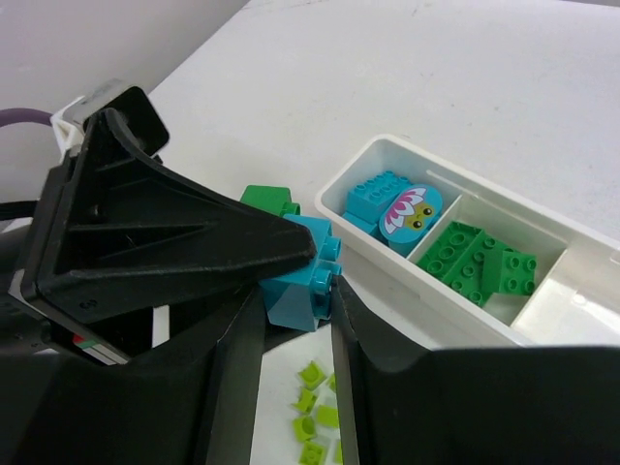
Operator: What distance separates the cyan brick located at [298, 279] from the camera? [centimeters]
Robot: 13.0 cm
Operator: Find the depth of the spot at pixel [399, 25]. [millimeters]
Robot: 515 mm
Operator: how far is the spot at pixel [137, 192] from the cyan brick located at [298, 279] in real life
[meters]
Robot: 0.078 m
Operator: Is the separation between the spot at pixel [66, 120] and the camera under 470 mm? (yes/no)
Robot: yes
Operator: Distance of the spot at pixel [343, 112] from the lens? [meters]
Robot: 0.456 m
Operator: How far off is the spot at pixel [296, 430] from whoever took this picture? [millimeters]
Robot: 291 mm
